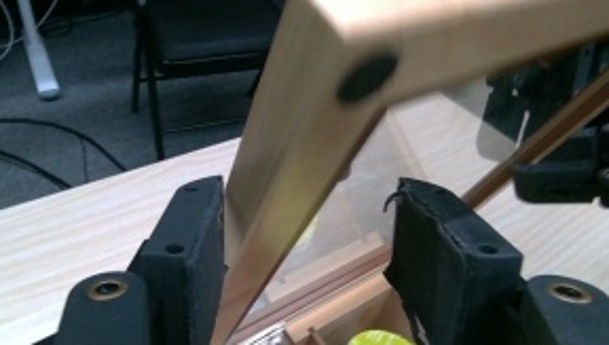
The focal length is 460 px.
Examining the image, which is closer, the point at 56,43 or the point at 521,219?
the point at 521,219

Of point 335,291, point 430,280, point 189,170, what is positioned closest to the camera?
point 430,280

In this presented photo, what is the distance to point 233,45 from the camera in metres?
1.142

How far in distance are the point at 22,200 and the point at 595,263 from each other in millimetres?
1274

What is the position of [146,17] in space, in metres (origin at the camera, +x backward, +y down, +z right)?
(-1.052, -0.356, -0.365)

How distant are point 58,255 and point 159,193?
10.6 cm

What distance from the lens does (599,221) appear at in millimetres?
505

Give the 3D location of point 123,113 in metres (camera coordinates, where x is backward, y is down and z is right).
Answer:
(-1.541, -0.202, -0.620)

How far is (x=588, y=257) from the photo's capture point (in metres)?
0.460

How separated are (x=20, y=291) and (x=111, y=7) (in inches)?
83.06

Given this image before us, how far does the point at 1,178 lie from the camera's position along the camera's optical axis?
122.6 cm

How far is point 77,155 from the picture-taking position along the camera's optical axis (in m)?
1.351

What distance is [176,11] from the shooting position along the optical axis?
1.213 metres

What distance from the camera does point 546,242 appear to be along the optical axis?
468mm

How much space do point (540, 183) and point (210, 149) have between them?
332mm

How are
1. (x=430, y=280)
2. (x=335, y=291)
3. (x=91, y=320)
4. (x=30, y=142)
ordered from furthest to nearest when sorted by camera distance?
(x=30, y=142) > (x=335, y=291) > (x=430, y=280) > (x=91, y=320)

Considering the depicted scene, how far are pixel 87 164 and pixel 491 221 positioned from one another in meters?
1.200

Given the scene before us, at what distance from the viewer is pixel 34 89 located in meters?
1.558

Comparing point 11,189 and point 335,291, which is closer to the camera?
point 335,291

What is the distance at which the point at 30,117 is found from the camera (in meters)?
1.444

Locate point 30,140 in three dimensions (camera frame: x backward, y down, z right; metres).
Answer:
(-1.361, -0.098, -0.845)

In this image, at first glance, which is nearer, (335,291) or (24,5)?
(335,291)

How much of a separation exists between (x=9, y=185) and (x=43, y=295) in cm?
107.9
